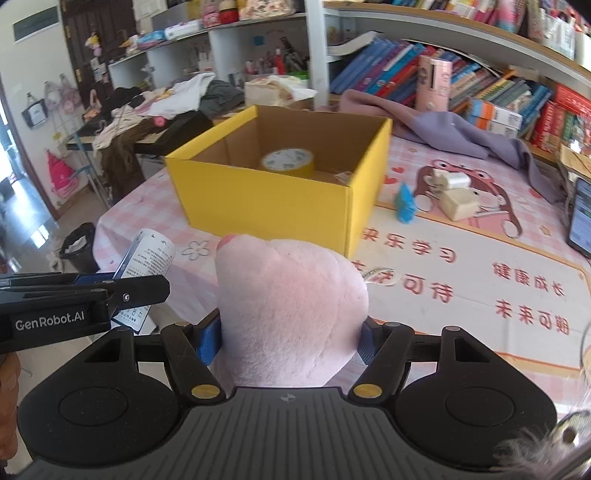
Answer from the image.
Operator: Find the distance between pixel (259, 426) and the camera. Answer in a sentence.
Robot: From where the picture was taken, pixel (259, 426) is about 4.6 centimetres away.
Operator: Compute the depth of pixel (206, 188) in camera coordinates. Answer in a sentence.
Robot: From the lens, pixel (206, 188) is about 31.6 centimetres away.
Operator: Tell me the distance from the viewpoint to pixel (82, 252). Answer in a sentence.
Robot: From the viewpoint of this photo, pixel (82, 252) is 110.5 centimetres away.
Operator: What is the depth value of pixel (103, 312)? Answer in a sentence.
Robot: The distance between the lens and pixel (103, 312) is 10.4 centimetres.
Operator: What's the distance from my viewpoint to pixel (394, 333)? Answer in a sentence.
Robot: In this image, the depth of pixel (394, 333) is roughly 8.7 centimetres.
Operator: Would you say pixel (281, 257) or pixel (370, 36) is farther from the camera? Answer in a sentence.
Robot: Of the pair pixel (281, 257) and pixel (370, 36), the one farther out is pixel (370, 36).
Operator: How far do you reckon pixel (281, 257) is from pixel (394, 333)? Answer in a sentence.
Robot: The Euclidean distance from pixel (281, 257) to pixel (394, 333) measures 5.1 centimetres.
